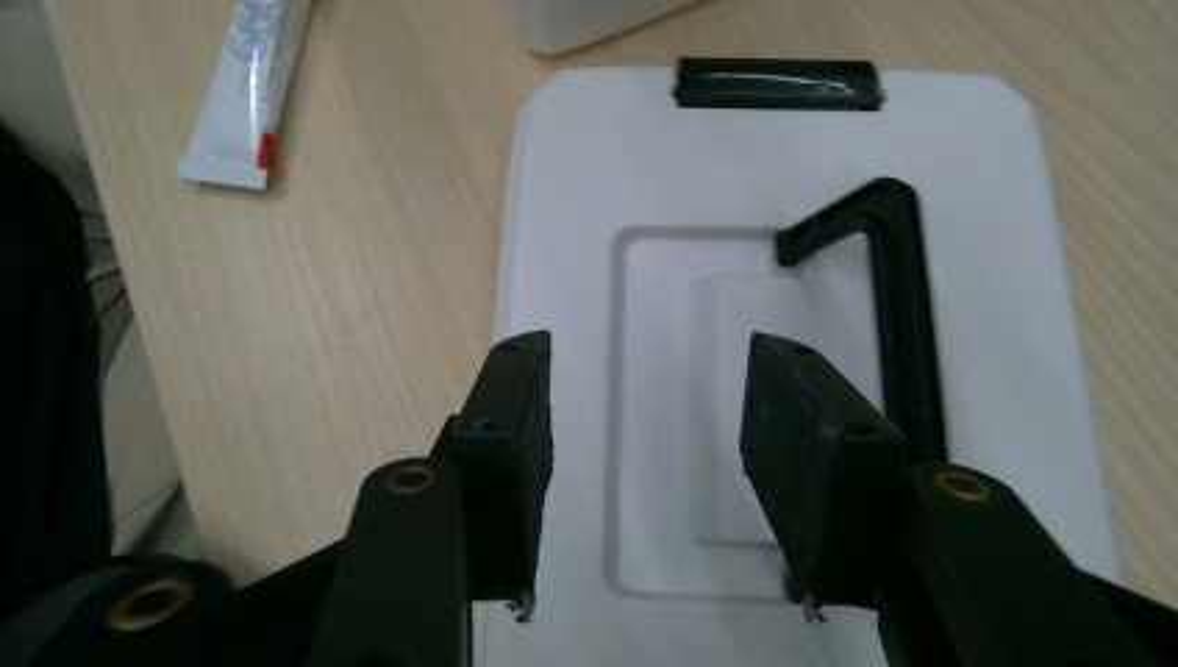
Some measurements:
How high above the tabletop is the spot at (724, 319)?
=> approximately 26 millimetres
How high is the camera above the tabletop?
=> approximately 206 millimetres
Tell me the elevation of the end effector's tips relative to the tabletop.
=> approximately 95 millimetres
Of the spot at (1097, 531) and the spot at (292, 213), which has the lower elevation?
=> the spot at (292, 213)
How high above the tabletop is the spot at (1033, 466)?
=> approximately 27 millimetres
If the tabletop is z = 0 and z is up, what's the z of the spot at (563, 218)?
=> approximately 28 millimetres
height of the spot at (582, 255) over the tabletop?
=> approximately 27 millimetres
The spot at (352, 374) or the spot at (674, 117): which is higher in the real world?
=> the spot at (674, 117)
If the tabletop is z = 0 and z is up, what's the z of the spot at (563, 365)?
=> approximately 26 millimetres
